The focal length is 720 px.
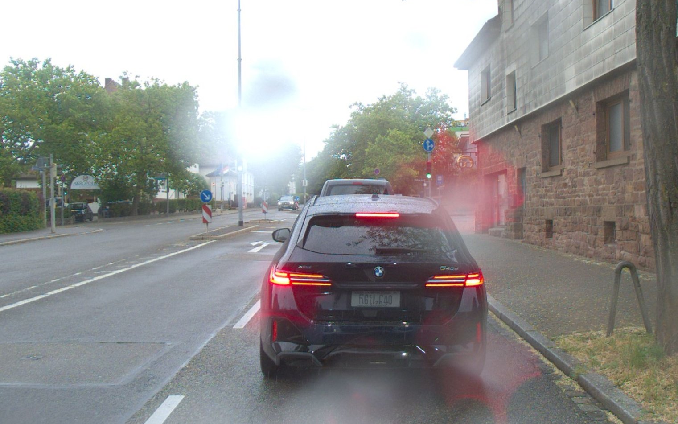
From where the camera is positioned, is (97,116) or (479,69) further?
(97,116)

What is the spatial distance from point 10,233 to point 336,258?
30042mm

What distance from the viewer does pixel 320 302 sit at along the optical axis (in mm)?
5310

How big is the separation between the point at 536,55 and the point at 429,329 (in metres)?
15.0

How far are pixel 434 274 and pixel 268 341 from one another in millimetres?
1306

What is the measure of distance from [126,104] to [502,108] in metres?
45.9

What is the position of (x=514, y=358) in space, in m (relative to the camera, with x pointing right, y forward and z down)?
(1.27, 5.17, 1.01)

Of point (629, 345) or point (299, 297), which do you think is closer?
point (299, 297)

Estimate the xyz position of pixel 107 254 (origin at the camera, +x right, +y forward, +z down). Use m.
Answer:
(-6.03, 19.13, 1.06)

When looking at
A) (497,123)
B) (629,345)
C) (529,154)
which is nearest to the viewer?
(629,345)

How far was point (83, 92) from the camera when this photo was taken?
186 feet

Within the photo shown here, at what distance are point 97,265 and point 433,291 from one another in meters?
12.2

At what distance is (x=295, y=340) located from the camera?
5292 millimetres

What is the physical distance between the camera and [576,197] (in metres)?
16.4

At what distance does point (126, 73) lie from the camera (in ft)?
186

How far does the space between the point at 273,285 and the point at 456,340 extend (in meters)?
1.40

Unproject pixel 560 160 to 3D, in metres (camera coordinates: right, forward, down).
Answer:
(5.63, 17.98, -1.24)

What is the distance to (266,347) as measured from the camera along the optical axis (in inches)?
210

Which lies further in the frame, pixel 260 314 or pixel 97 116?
pixel 97 116

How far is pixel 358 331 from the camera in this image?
5.26 metres

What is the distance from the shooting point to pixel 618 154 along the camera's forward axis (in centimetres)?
1437

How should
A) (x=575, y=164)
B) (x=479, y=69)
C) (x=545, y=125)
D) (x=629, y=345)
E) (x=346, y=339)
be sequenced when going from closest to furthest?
(x=346, y=339) → (x=629, y=345) → (x=575, y=164) → (x=545, y=125) → (x=479, y=69)

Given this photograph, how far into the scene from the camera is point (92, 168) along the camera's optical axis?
61844 mm
